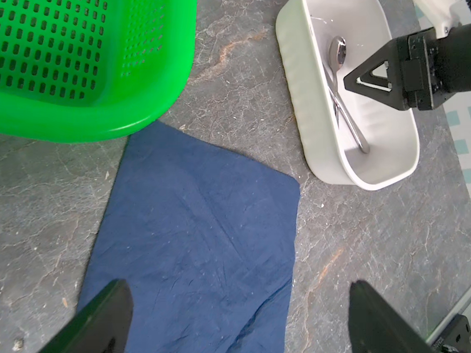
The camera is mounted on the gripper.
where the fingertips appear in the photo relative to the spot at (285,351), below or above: Above
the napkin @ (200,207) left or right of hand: Left
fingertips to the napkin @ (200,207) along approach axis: 0.143 meters
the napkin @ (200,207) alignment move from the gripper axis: 0.032 meters left, 0.083 meters down
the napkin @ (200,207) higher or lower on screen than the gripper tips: Higher
